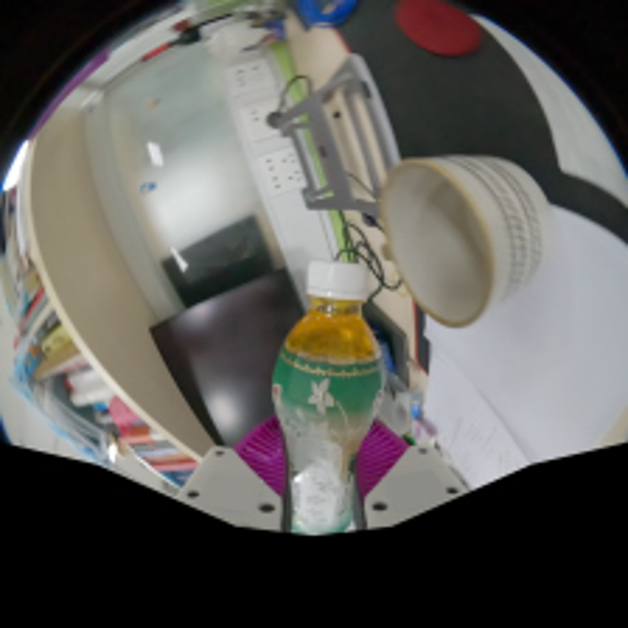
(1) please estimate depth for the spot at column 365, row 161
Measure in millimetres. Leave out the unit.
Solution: 270
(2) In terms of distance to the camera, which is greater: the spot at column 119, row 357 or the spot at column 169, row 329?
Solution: spot at column 169, row 329
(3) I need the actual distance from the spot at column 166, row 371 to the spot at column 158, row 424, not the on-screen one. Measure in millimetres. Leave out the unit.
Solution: 133
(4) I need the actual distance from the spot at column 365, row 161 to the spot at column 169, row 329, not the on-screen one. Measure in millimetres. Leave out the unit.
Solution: 458
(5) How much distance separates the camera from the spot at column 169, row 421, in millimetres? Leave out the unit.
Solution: 371
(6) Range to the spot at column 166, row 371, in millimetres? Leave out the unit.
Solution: 438
